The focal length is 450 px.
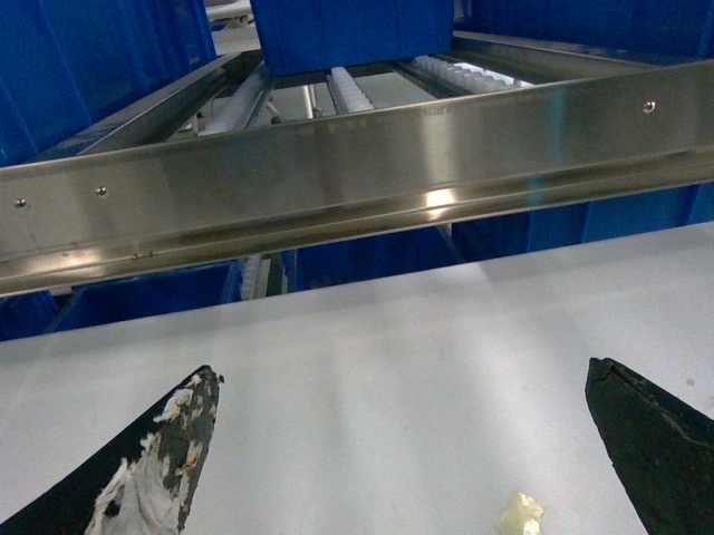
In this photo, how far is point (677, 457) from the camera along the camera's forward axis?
73 mm

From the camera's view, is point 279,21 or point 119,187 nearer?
point 119,187

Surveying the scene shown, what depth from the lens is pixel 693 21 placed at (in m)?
0.384

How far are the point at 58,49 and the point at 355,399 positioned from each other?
0.376 m

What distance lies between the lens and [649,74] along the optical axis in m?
0.332

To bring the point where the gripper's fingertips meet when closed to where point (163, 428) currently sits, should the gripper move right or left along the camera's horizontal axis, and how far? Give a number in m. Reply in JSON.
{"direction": "left", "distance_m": 0.045}

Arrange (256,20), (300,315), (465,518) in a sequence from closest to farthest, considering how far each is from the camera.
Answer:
(465,518) → (300,315) → (256,20)

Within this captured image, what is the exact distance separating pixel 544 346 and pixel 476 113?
0.195m

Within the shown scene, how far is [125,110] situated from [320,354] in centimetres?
32.5

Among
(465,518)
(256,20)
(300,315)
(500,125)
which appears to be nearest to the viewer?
(465,518)

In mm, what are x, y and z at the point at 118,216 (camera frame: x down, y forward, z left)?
(-43, 332, 184)

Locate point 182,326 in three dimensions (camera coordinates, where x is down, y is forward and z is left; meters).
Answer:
(0.049, 0.431, 0.177)

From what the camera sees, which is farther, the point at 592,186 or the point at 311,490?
the point at 592,186

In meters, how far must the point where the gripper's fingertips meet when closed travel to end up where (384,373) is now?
0.272

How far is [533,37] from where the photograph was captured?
0.670 meters

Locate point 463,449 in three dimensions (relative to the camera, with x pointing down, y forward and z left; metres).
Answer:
(0.120, 0.309, -0.066)

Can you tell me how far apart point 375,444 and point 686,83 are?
356mm

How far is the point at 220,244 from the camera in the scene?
1.176ft

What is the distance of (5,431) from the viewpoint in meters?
0.359

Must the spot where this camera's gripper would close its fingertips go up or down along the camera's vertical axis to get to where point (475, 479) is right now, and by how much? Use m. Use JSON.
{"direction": "down", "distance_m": 0.111}

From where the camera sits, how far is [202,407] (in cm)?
9.5

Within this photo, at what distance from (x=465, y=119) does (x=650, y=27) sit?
0.253 meters

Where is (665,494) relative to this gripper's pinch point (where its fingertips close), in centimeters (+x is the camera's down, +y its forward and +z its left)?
(1.5, -2.3, -4.3)

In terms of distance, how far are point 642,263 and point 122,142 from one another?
49.5cm

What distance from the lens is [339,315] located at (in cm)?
42.1

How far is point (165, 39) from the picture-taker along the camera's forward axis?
687 millimetres
